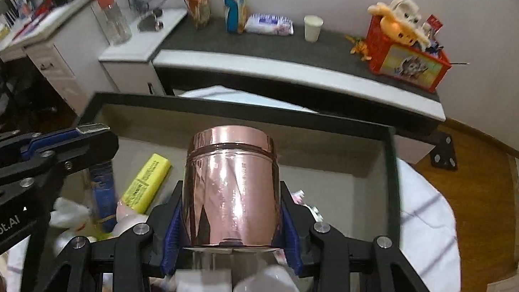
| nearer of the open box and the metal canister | the metal canister |
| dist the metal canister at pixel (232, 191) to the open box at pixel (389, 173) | 13.0 cm |
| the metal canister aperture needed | 4.1 cm |
